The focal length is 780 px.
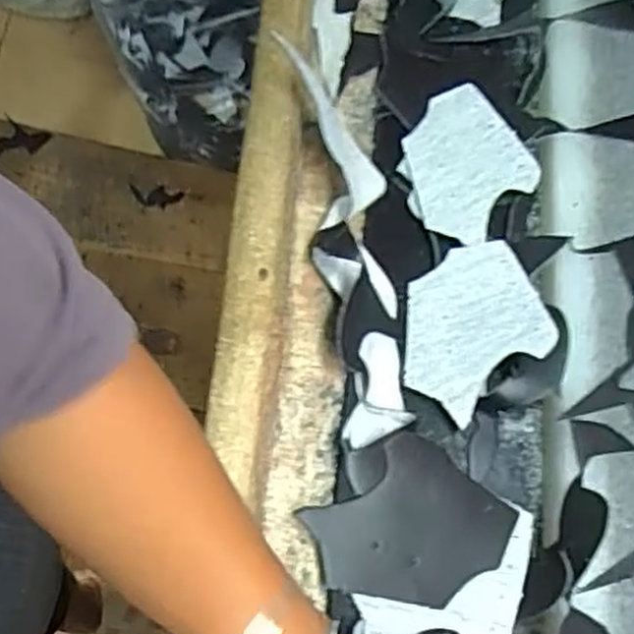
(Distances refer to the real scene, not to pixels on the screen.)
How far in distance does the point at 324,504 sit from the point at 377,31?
373mm

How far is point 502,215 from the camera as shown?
0.60m

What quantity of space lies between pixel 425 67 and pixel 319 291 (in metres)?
0.22

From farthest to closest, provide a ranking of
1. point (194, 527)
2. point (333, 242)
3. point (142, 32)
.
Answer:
point (142, 32) > point (333, 242) > point (194, 527)

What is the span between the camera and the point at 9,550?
23.10 inches

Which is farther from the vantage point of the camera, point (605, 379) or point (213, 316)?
point (213, 316)

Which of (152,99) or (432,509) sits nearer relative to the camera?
(432,509)

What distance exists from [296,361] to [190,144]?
109.1cm

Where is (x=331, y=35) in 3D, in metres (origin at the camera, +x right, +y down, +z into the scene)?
(0.011, -0.216, 0.607)

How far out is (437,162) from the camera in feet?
1.95

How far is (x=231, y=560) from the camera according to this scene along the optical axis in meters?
0.35

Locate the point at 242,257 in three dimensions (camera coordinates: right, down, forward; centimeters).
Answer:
(-4.7, -3.7, 48.7)

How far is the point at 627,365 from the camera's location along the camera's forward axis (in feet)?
1.73

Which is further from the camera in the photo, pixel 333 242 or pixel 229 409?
pixel 333 242

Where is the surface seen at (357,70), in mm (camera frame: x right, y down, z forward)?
(31, -188, 600)

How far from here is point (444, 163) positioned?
1.952 feet

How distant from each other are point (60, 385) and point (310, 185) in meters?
0.29

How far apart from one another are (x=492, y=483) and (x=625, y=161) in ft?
0.89

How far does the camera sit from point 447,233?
57.5 cm

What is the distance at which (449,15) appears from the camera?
65.8 centimetres

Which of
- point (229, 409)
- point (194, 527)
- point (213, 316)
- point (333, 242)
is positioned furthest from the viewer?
point (213, 316)

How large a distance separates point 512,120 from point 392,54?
0.353 ft

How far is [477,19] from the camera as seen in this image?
667mm
